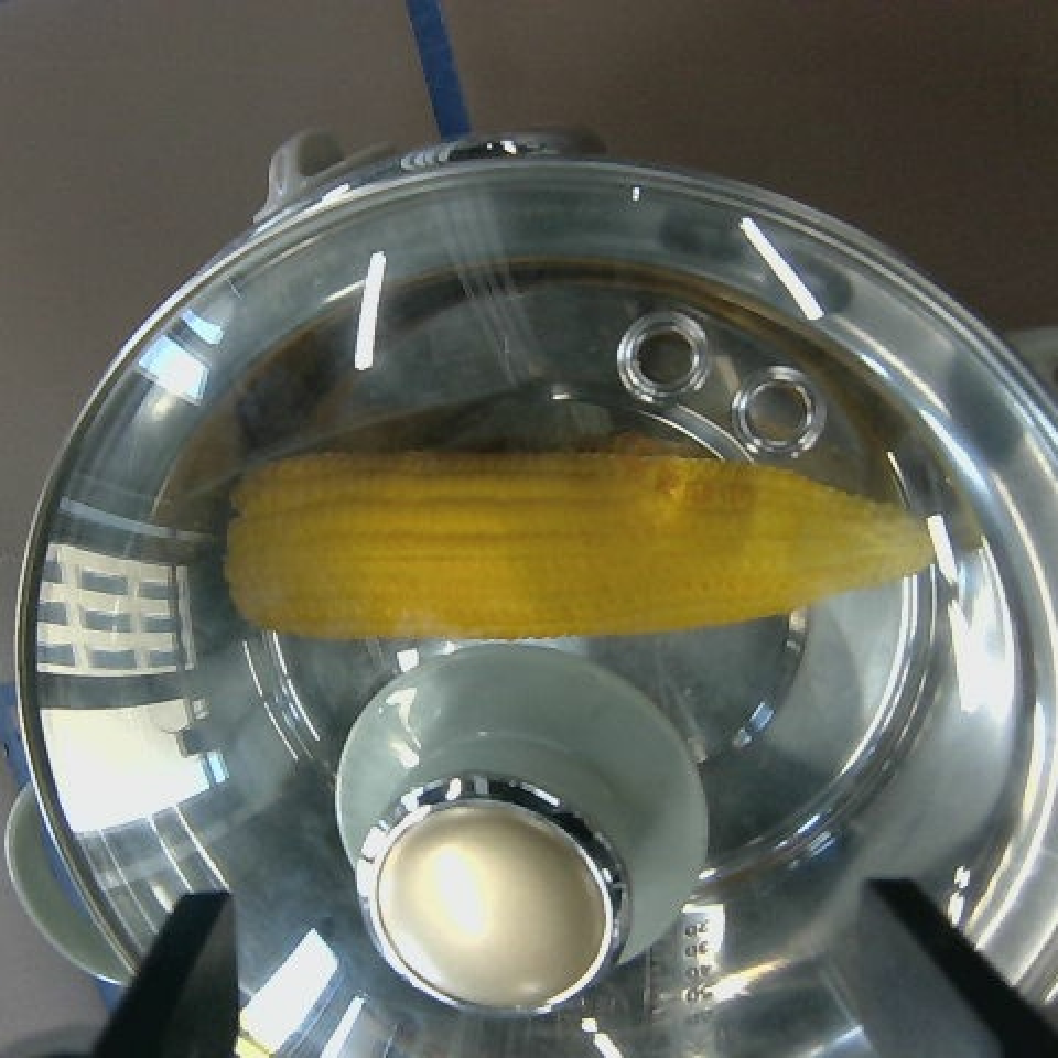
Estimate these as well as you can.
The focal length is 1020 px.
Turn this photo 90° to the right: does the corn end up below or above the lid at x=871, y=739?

Above

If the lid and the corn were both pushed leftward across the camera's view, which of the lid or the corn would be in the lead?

The corn

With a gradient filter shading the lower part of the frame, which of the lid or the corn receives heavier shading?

The lid

